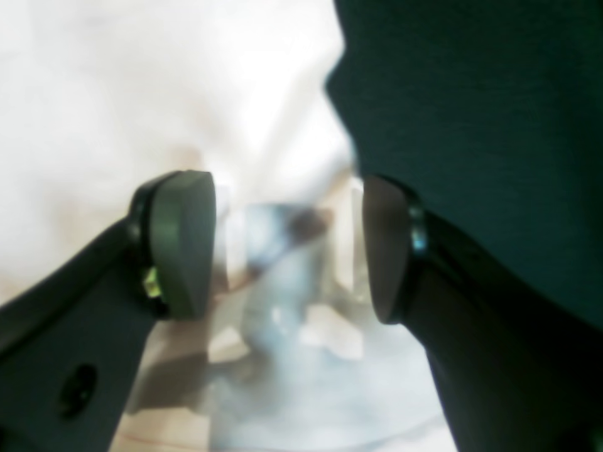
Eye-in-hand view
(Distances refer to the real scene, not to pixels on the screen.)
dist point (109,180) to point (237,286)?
6.9 centimeters
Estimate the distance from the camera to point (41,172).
13.6 centimeters
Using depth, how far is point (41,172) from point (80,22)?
6.2 centimeters
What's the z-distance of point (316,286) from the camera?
14.9 centimeters
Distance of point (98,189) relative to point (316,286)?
10.0 centimeters
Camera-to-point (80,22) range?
13.2 centimeters
